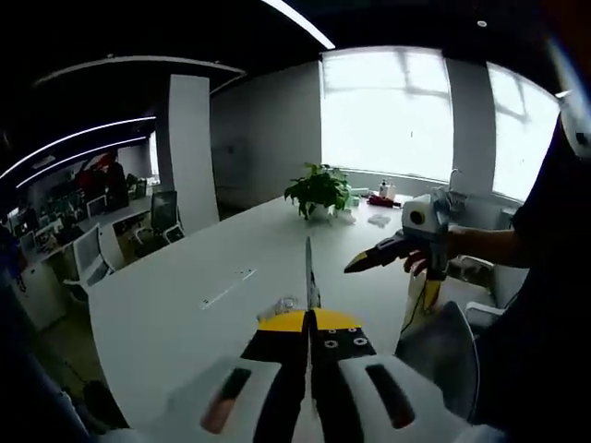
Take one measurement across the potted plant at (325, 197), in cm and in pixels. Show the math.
Real span ≈ 32.3 cm
Opposite edges: (300, 177), (341, 209)
Span in the image = √((341 - 300)² + (209 - 177)²) = 52 px
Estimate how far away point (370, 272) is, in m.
0.70
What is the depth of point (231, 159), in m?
3.41
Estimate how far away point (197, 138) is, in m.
2.47
